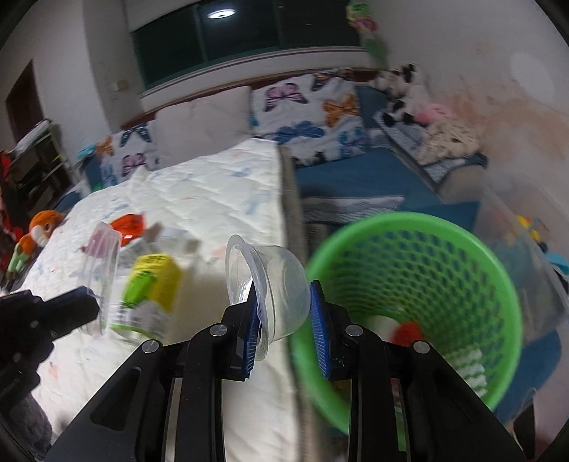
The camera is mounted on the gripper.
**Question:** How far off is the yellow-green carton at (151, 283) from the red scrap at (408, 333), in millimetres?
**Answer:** roughly 374 mm

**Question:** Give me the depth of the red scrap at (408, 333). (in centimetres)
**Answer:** roughly 30.5 cm

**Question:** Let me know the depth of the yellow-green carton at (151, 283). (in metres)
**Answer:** roughly 0.201 m

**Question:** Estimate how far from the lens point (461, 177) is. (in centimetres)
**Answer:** roughly 62.4 cm

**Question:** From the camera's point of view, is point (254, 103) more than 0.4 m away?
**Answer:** yep

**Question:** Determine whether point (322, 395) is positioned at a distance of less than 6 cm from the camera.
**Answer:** nope

